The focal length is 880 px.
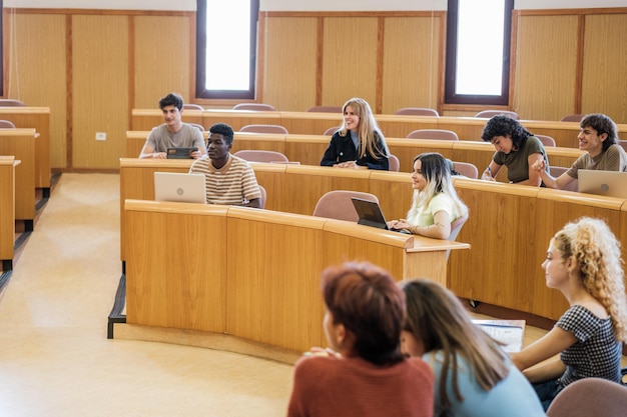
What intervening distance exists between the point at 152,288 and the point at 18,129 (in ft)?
9.86

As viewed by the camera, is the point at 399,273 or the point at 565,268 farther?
the point at 399,273

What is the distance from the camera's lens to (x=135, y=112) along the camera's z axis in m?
9.07

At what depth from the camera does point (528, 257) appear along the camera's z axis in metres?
5.16

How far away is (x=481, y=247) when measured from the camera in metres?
5.42

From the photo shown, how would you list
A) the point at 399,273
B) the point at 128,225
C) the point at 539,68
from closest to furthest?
the point at 399,273, the point at 128,225, the point at 539,68

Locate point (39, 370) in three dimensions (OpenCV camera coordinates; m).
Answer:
(-1.46, 0.87, 4.69)

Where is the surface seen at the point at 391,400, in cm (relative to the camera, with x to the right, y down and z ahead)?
(17, 41, 187)

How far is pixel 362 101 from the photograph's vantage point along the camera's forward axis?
6340 mm

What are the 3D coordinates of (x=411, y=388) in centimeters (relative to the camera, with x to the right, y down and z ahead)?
(21, 39, 190)

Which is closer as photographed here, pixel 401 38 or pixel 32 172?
pixel 32 172

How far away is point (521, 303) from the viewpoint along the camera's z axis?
5234 mm

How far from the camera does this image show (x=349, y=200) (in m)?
5.14

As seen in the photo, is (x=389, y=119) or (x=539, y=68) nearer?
(x=389, y=119)

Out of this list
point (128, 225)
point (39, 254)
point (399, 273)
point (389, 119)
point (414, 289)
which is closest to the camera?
point (414, 289)

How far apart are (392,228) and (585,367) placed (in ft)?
6.41

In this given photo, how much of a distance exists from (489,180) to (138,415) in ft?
9.22

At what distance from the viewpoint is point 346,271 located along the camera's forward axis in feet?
6.18

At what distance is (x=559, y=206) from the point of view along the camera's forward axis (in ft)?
16.2

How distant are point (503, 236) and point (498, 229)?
57 millimetres

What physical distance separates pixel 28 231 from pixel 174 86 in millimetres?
4255

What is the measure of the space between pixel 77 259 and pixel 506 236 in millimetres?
3283

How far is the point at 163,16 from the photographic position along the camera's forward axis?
1109 cm
